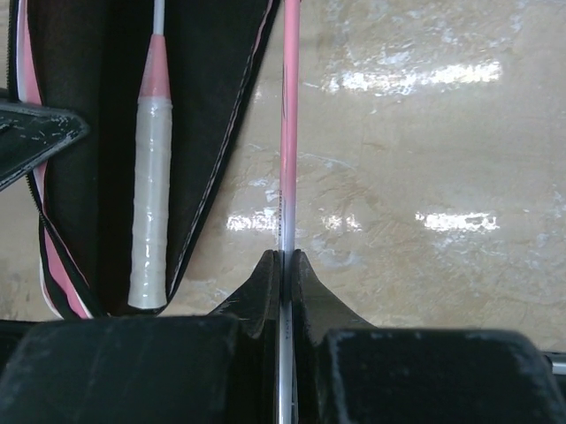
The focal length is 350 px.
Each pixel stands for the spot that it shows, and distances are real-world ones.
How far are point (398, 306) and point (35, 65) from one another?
301mm

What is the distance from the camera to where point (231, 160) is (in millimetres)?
306

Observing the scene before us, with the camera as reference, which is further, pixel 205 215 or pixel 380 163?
pixel 205 215

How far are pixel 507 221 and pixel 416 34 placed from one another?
0.157 metres

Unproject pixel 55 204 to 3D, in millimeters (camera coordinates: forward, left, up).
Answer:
(214, 146, 8)

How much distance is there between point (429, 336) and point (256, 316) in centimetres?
5.2

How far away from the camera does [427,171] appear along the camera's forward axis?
0.272 meters

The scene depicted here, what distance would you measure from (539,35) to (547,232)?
14.2 centimetres

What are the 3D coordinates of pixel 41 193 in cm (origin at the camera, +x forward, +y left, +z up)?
(20.6, 14.9, 1.4)

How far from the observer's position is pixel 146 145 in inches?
10.22

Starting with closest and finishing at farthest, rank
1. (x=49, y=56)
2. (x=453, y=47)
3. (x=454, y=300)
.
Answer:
(x=49, y=56) < (x=453, y=47) < (x=454, y=300)

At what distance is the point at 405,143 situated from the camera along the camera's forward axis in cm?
27.1

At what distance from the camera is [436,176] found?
272 mm

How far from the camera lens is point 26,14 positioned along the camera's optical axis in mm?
167

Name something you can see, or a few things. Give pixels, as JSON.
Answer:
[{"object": "shaft", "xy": [288, 132]}]

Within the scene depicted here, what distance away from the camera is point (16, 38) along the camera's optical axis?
0.554 ft

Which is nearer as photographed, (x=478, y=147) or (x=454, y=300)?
(x=478, y=147)

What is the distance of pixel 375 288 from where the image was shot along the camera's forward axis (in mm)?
303
